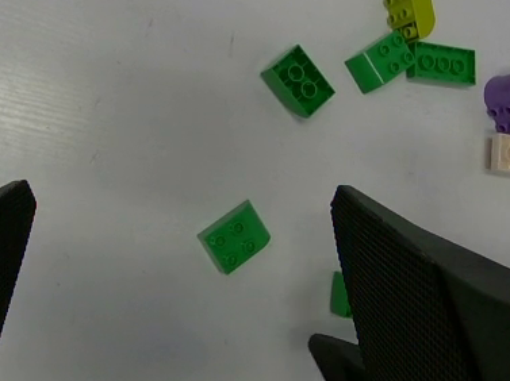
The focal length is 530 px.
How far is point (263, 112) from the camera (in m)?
0.406
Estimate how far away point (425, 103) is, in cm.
45.1
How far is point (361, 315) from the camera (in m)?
0.122
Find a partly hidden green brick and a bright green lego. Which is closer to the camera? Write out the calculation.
Partly hidden green brick: pixel (387, 58), depth ≈ 42.2 cm
Bright green lego: pixel (237, 237), depth ≈ 37.3 cm
Comparison: 37.3 < 42.2
Answer: bright green lego
